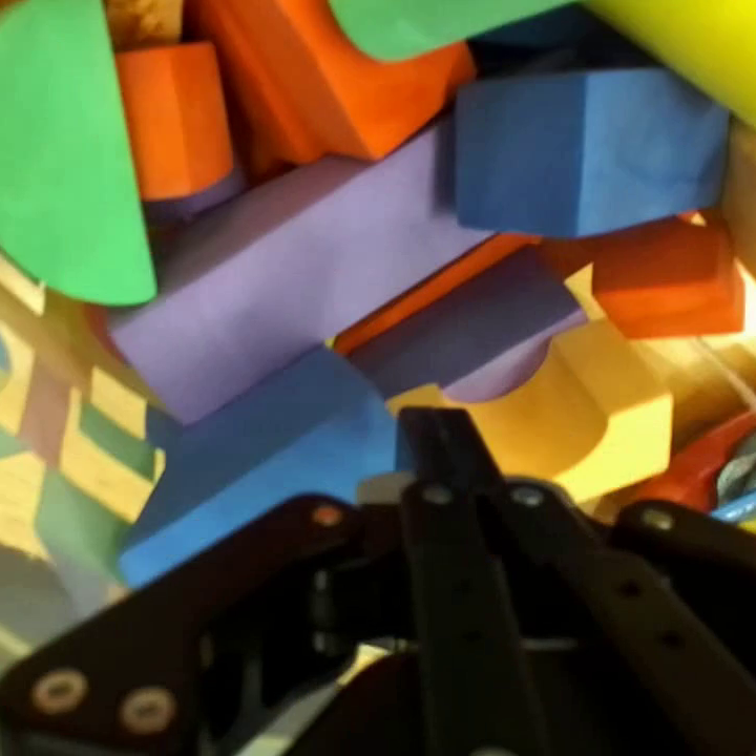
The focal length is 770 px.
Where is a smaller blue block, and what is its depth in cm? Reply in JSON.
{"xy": [588, 152], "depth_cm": 18.5}
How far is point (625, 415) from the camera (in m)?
0.223
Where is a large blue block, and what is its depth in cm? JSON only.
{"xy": [268, 462], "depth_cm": 19.5}
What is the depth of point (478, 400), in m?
0.248
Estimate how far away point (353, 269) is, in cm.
22.1
